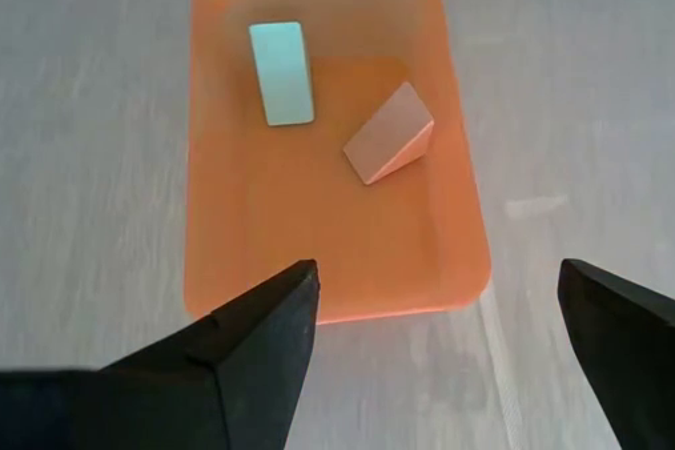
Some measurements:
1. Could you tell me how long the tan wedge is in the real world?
5.7 cm, roughly.
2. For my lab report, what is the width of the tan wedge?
3.6 cm wide.
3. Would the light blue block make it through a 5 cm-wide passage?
Yes
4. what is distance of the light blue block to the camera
Around 25.2 cm.
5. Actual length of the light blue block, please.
Roughly 5.8 cm at its longest.
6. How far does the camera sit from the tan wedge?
I'd say 24.5 cm.
